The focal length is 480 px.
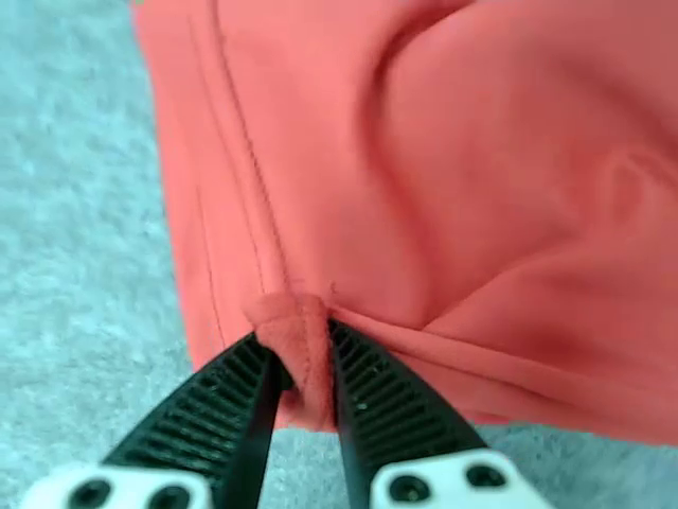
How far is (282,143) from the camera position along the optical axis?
0.15 meters

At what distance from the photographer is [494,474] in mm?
76

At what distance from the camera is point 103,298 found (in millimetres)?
169

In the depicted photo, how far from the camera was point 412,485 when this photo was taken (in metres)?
0.07

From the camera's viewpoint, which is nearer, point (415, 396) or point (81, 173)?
point (415, 396)

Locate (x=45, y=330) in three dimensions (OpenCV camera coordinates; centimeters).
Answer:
(-9.9, 2.9, 17.2)

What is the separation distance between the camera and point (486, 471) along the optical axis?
7.6 cm

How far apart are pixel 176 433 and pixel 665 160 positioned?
0.15m

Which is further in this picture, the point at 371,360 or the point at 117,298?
the point at 117,298

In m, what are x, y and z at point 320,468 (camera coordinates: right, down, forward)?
(-0.001, 0.080, 0.176)

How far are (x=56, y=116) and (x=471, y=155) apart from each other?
0.432ft

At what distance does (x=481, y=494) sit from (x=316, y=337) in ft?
0.19

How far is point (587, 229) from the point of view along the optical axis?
13.8 cm

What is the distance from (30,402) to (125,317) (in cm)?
5.2

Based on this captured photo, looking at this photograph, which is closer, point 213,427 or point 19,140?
point 213,427

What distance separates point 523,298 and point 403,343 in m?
0.04

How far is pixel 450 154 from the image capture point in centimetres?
14.4

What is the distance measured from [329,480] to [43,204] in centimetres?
13.9

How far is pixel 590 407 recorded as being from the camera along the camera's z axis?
0.442 feet

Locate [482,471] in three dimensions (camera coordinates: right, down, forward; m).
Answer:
(0.025, 0.035, 0.076)

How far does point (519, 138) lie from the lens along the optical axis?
0.461 feet
